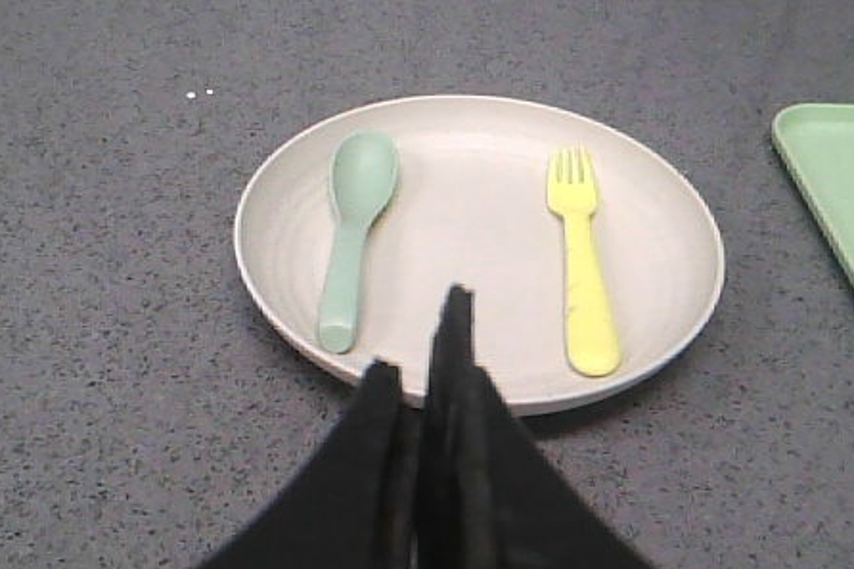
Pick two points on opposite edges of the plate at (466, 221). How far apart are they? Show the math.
Physical size: about 22.1 cm
Edge pixels: (233, 234), (722, 271)
Size in pixels = sqrt((722 - 233)^2 + (271 - 234)^2) = 490 px
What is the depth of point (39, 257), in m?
0.46
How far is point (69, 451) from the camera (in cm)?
36.7
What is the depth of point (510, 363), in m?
0.41
